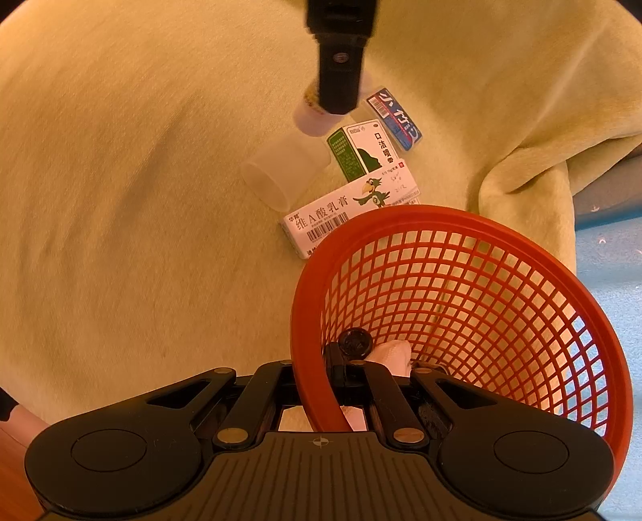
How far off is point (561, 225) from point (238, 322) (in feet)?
1.538

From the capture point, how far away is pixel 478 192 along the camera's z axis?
0.438 meters

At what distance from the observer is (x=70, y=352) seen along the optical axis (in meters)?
0.202

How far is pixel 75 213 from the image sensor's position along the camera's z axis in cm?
19.5

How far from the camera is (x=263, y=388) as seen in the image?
7.9 centimetres

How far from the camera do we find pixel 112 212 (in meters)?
0.211

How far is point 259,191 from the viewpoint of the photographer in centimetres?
26.7

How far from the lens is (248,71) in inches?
10.81

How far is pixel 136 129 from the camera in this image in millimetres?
219

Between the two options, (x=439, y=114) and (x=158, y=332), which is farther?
(x=439, y=114)

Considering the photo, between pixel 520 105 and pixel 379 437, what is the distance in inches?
20.05

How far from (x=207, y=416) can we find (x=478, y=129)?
533 millimetres

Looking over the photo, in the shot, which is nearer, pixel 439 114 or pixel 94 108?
pixel 94 108

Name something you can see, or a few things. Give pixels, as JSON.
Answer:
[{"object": "clear plastic cup", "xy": [281, 172]}, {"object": "red mesh basket", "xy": [305, 289]}]

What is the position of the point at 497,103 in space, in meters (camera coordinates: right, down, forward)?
(0.294, -0.273, 0.342)

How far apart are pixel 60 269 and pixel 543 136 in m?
0.668

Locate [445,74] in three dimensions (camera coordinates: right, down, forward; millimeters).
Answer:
(206, -309, 344)

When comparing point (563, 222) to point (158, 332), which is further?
point (563, 222)
